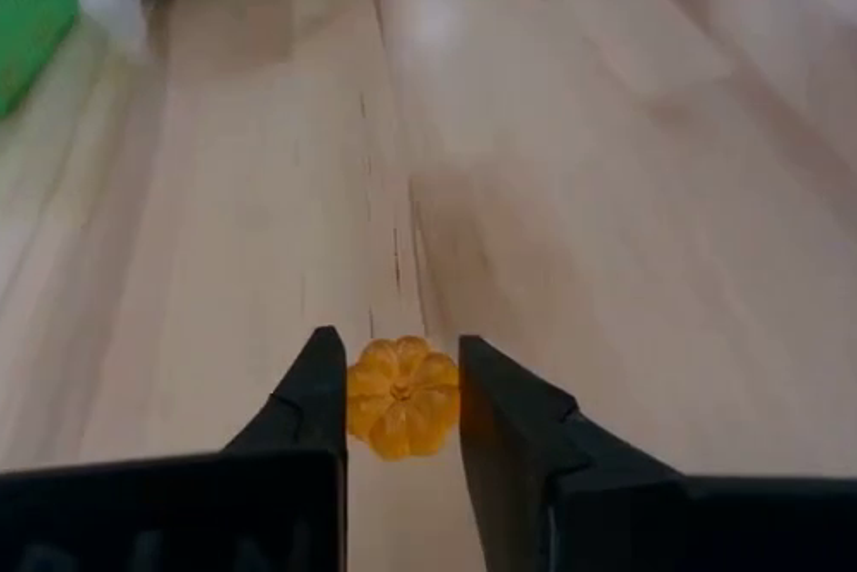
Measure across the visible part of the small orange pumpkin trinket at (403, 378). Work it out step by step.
Real size ≈ 2.2 cm
Edge pixels: (403, 335), (403, 457)
Apparent size = 457 - 335 = 122 px
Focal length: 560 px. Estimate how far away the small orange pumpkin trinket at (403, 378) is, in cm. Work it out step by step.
Distance = focal length * real size / apparent size = 560 * 2.2 / 122 = 10.1 cm
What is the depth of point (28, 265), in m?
0.223
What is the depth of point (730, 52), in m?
0.221
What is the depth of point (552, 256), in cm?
17.7
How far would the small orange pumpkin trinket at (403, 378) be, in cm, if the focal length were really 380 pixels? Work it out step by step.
Distance = focal length * real size / apparent size = 380 * 2.2 / 122 = 6.9 cm
